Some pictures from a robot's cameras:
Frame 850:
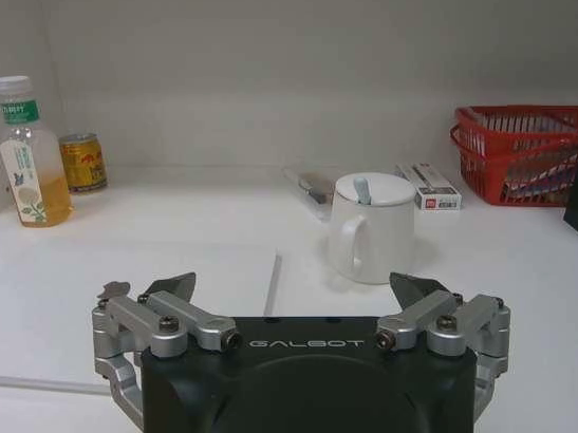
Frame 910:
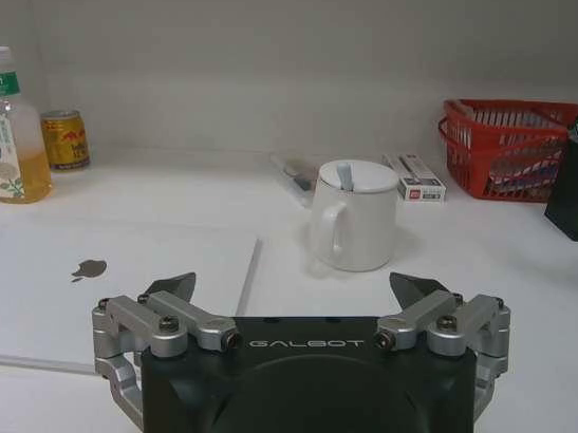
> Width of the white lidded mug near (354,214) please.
To fit around the white lidded mug near (354,214), the fingers should spread 8.8 cm.
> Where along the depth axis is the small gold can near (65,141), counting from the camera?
The distance between the lens and the small gold can near (65,141) is 65.4 cm.
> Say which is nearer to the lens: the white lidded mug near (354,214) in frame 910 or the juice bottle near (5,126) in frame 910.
Depth-wise, of the white lidded mug near (354,214) in frame 910 and the juice bottle near (5,126) in frame 910, the nearer is the white lidded mug.
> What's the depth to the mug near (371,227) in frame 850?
Seen from the camera, the mug near (371,227) in frame 850 lies at a depth of 41.7 cm.
